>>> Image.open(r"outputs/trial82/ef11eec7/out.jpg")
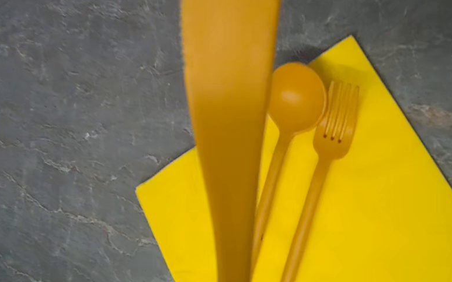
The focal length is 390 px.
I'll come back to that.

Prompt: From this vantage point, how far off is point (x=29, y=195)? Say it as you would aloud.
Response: Thirty-eight centimetres

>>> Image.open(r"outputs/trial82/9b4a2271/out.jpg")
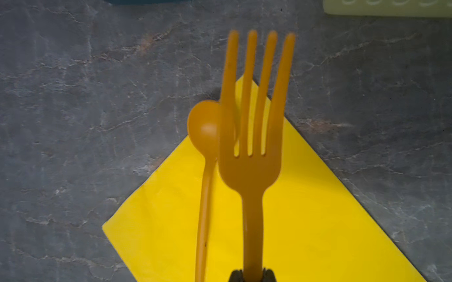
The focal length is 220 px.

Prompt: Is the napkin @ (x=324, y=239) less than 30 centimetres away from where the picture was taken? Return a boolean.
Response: True

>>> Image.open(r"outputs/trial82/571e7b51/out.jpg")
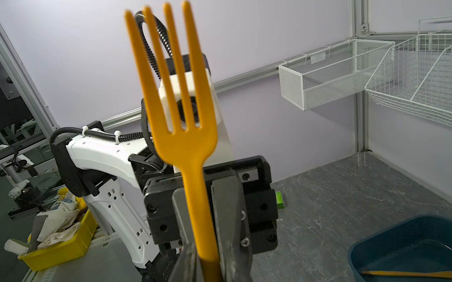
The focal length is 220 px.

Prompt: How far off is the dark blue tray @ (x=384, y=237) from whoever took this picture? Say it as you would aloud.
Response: Fifty-two centimetres

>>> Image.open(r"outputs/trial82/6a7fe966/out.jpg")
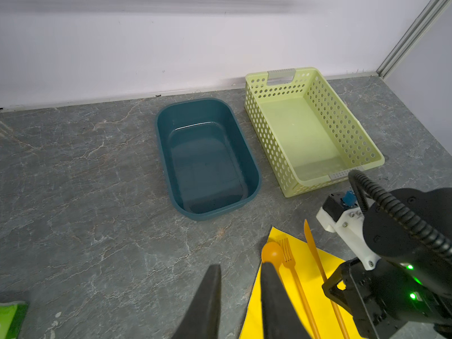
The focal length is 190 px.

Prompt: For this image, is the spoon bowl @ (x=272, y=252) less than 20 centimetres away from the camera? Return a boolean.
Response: False

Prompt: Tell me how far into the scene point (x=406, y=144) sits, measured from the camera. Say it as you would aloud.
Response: Fifty-one centimetres

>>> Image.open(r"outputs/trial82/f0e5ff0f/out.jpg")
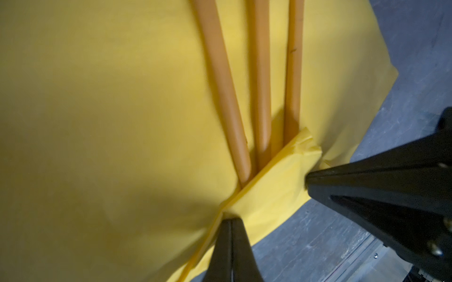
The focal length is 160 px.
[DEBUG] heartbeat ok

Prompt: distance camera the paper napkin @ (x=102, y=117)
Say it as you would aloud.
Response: Five centimetres

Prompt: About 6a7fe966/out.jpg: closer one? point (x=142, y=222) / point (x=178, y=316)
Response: Point (x=178, y=316)

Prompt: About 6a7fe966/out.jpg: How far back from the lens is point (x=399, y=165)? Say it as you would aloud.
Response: Forty-seven centimetres

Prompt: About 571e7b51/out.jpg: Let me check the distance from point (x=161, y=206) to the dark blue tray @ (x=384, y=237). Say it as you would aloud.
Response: Fifty-five centimetres

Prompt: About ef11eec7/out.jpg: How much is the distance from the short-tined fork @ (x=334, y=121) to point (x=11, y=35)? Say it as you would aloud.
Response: Thirty-two centimetres

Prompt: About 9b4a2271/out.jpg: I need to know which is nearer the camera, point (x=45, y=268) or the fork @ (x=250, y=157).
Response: The fork @ (x=250, y=157)

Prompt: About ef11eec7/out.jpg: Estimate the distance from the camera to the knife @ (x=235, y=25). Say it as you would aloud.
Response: Six centimetres

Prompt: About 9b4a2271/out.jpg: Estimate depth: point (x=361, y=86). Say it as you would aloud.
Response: Fifteen centimetres

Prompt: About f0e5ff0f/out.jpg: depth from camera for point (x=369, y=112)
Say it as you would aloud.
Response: Fourteen centimetres

